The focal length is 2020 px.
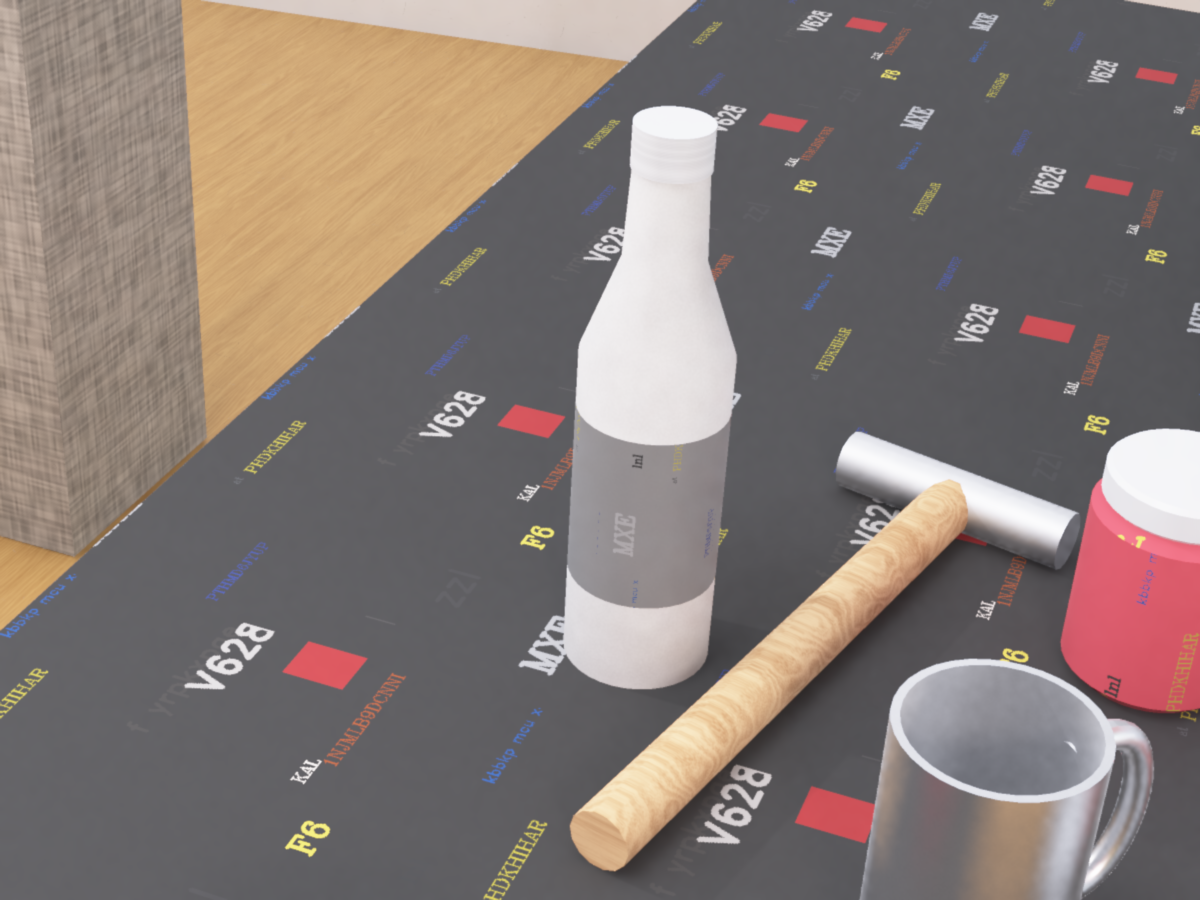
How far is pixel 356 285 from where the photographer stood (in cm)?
247.1

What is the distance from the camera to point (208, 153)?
2787 mm

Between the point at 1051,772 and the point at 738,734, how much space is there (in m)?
0.140

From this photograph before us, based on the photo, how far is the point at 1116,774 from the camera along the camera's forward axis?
2.564 ft

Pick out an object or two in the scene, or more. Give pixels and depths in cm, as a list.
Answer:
- bottle [652,425]: 74.7 cm

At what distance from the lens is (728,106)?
1.351 metres

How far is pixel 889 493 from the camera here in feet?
3.034

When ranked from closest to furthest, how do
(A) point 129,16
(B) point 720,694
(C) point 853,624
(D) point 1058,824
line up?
(D) point 1058,824 → (B) point 720,694 → (C) point 853,624 → (A) point 129,16

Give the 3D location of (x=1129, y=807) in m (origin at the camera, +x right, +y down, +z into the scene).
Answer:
(0.178, 0.120, 0.677)

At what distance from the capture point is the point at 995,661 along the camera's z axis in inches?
25.70

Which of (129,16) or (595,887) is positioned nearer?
(595,887)

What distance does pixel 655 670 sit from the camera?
80.7 centimetres

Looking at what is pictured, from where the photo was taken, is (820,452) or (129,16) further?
(129,16)

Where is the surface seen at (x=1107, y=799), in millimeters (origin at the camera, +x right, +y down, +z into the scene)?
(193, 133, 769)

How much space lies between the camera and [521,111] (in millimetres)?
2975

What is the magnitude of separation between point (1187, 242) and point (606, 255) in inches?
13.84

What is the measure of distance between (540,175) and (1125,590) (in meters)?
0.558

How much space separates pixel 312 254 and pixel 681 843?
6.181 feet
